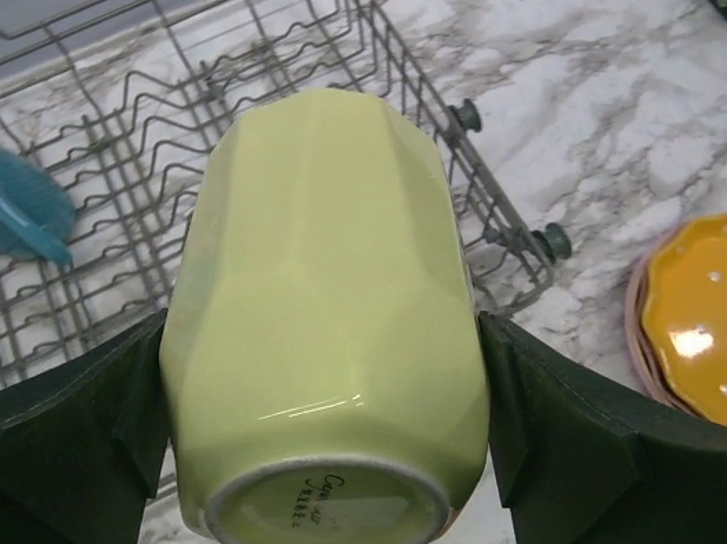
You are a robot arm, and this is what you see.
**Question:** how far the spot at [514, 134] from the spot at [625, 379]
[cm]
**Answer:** 24.2 cm

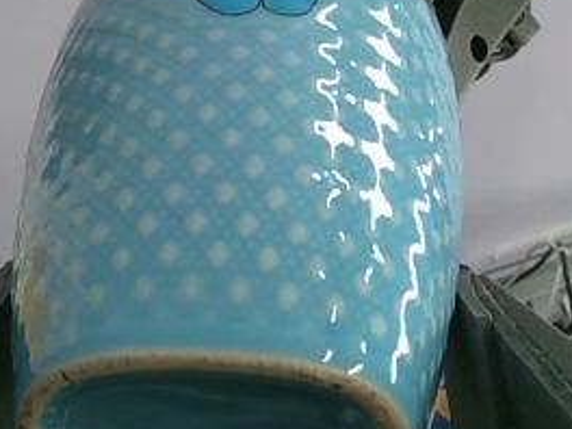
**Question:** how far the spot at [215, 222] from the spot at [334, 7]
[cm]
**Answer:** 4.0 cm

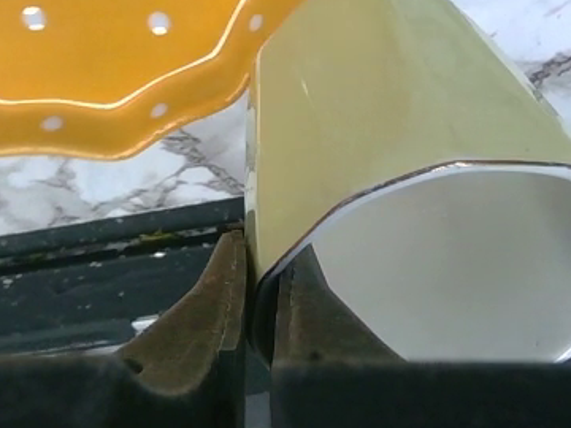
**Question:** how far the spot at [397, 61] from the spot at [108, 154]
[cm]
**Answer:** 13.1 cm

